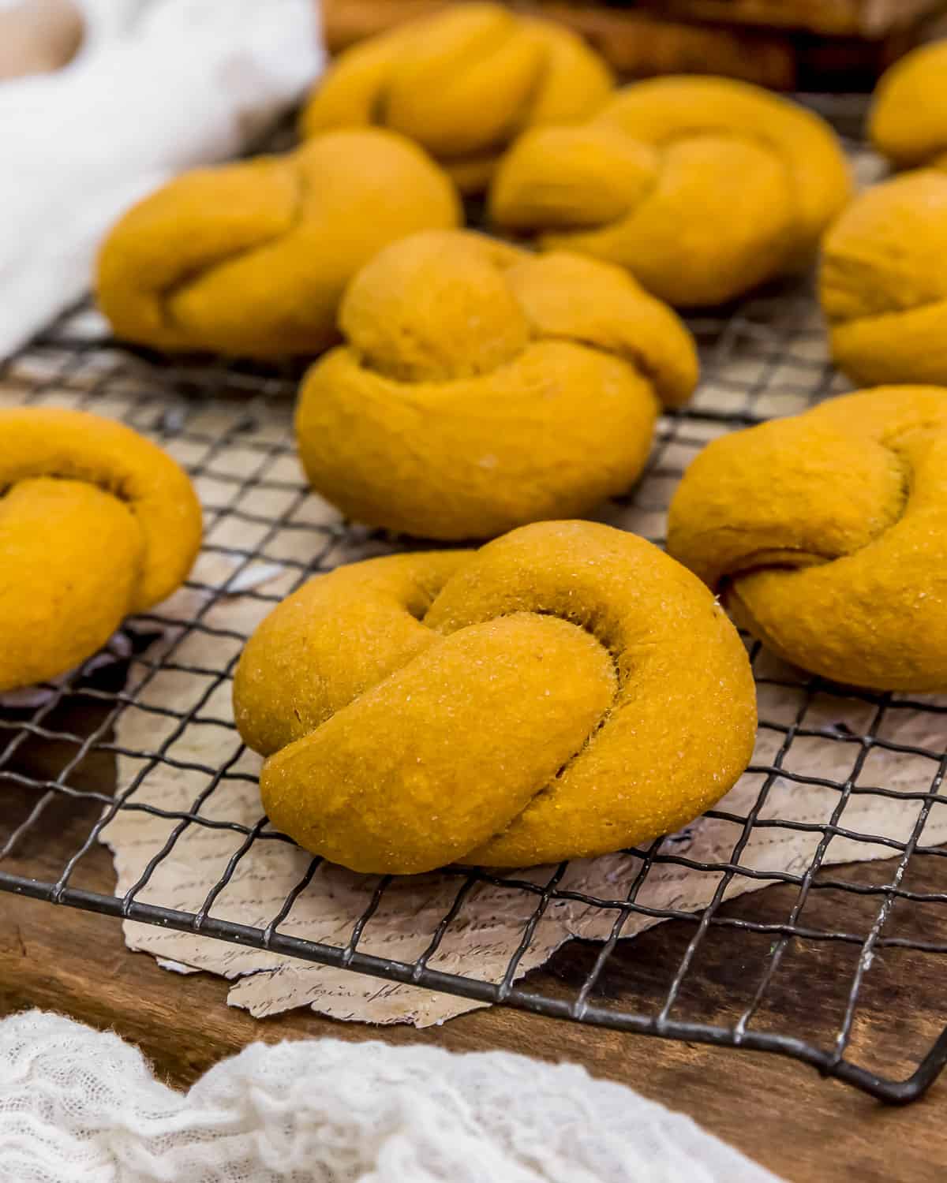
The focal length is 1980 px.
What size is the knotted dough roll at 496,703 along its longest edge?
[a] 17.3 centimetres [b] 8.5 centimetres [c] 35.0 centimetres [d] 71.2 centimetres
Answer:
[b] 8.5 centimetres
